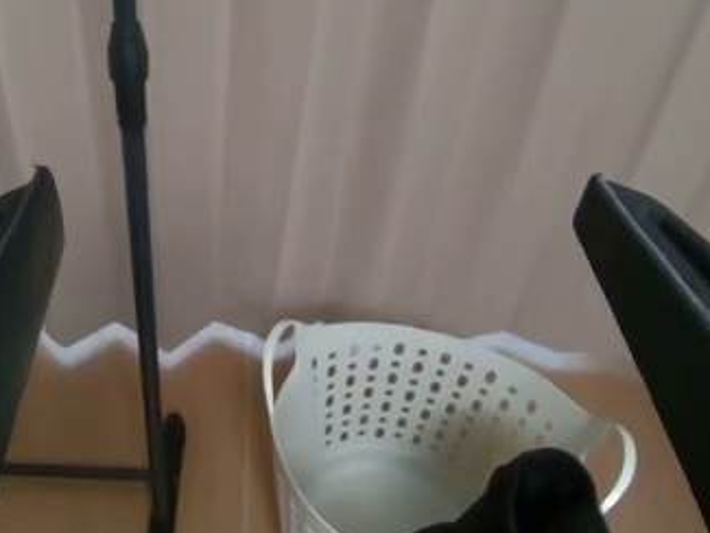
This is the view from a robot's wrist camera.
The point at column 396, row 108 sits 4 ft from the camera.
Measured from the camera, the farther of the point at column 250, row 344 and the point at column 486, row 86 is the point at column 250, row 344.
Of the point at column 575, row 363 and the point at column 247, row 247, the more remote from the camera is the point at column 575, row 363.
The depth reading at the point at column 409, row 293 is 5 ft.
